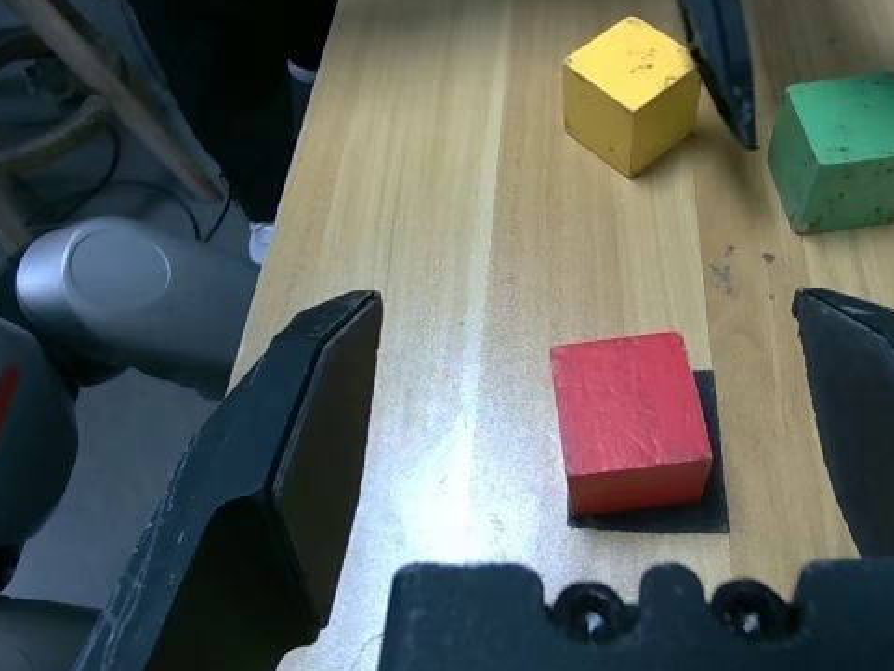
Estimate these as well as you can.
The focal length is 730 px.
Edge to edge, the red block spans four centimetres.
